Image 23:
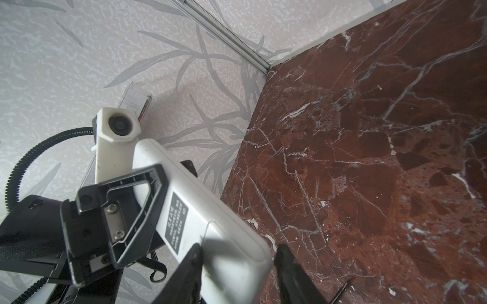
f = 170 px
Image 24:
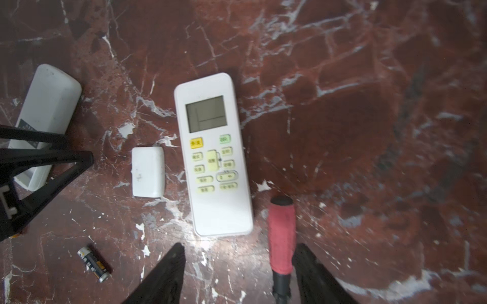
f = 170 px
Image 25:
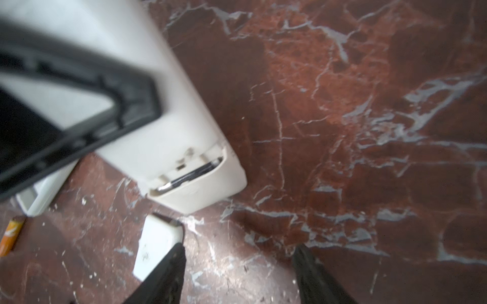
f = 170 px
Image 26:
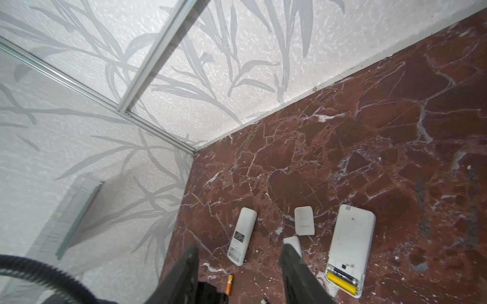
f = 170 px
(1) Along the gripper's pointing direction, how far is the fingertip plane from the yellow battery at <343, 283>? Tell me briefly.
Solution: Still 0.099 metres.
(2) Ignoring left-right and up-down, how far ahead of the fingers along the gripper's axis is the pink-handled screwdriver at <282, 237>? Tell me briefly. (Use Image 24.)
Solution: Around 0.032 metres forward.
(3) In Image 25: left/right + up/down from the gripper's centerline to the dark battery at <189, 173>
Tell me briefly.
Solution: I'd say 0.025 metres left and 0.035 metres up.
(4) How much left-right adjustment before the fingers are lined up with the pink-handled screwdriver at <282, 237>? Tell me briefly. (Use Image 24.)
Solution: 0.037 metres right, roughly.
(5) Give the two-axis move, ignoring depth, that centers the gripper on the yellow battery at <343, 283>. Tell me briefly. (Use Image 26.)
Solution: Approximately 0.178 metres right and 0.220 metres down.
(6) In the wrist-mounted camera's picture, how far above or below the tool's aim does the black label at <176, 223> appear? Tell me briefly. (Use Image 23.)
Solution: The black label at <176, 223> is 0.001 metres up.
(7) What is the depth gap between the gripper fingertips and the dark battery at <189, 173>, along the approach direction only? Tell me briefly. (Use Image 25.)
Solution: 0.018 metres along the approach axis.
